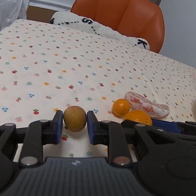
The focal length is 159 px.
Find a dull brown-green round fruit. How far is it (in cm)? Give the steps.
Pixel: (74, 118)
Endpoints: (75, 106), (75, 132)
Apparent span = 132 - 106 = 26 px
True span ≈ 2.6 cm
Distance from the camera = focal length * true span / apparent span = 159 * 2.6 / 26 = 15.9 cm
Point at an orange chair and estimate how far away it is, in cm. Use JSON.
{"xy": [120, 13], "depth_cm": 75.8}
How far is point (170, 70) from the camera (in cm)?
42.4
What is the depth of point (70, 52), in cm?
32.4
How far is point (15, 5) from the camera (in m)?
1.260
